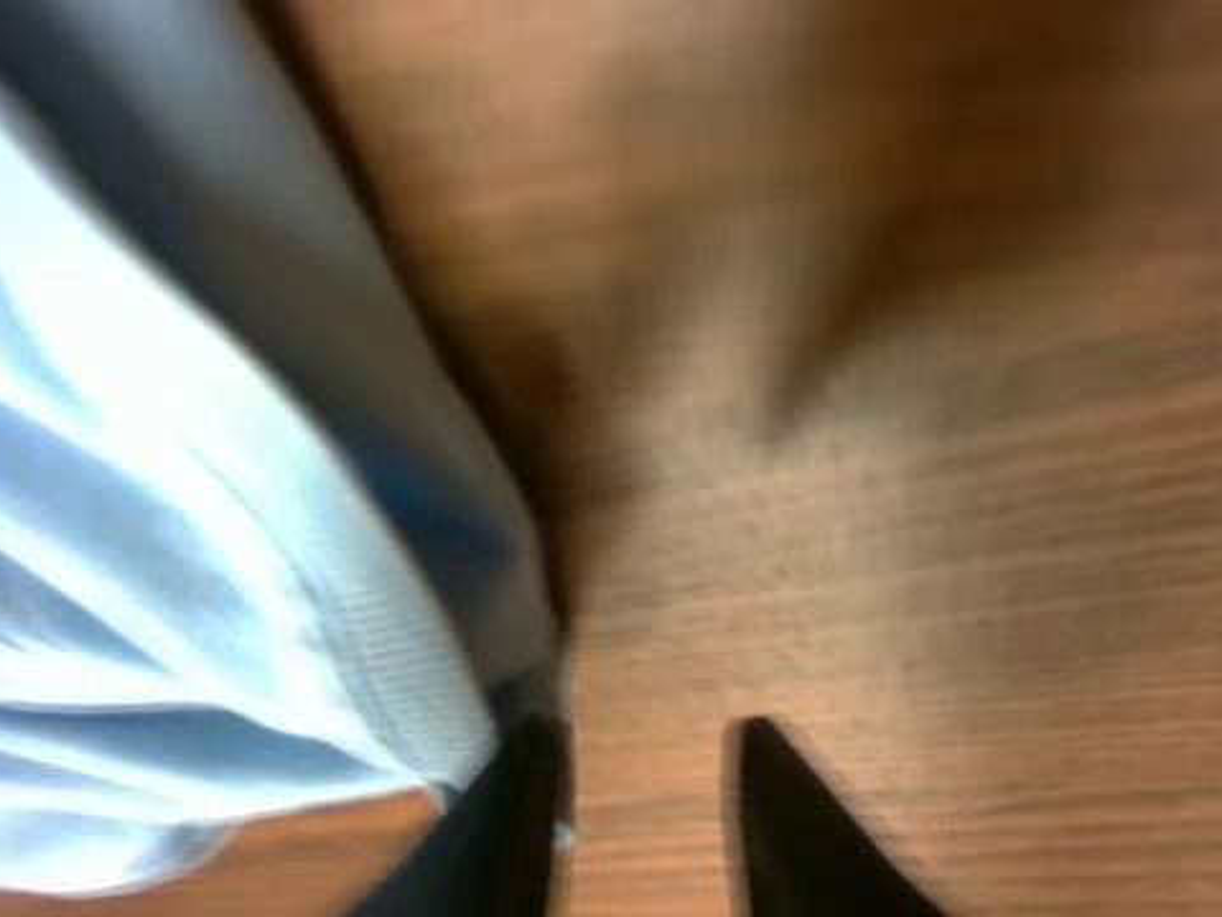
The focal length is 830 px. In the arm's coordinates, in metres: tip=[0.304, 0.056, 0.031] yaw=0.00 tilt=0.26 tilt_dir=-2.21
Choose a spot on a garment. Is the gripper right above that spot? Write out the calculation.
Garment: pixel (189, 587)
Spot straight below the gripper: (685, 526)
Error right in the image ≈ -0.067 m
Error up in the image ≈ 0.001 m
Image right, in the arm's axes = (cos(yaw), sin(yaw)) = (cos(0.00), sin(0.00)) = (1.000, 0.000)
Image up, in the arm's axes = (-sin(yaw), cos(yaw)) = (0.000, 1.000)
Move = error right × image right + error up × image up = -0.067 × (1.000, 0.000) + 0.001 × (0.000, 1.000) = (-0.067, 0.001) m
New position = tip + move = (0.304, 0.056) + (-0.067, 0.001) = (0.237, 0.057) m
Distance to move = √((-0.067)² + 0.001²) = 0.067 m
Lined up (within 0.02 m)? 0.067 ≥ 0.02, so no
